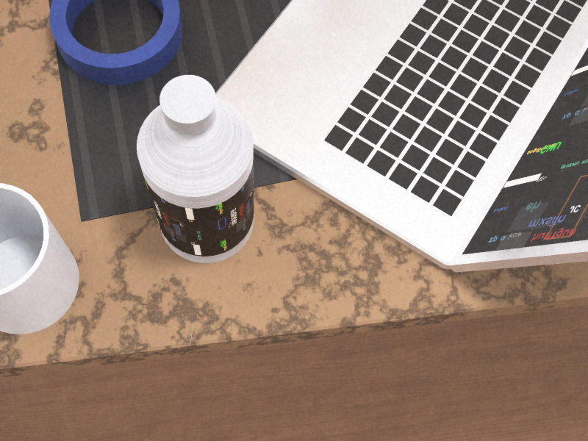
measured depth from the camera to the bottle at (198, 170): 44.1 cm
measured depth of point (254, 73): 60.9 cm
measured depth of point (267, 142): 58.7 cm
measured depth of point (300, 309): 55.2 cm
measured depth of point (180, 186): 44.7 cm
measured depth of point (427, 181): 57.9 cm
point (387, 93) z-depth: 60.6 cm
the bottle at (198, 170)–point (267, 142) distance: 15.2 cm
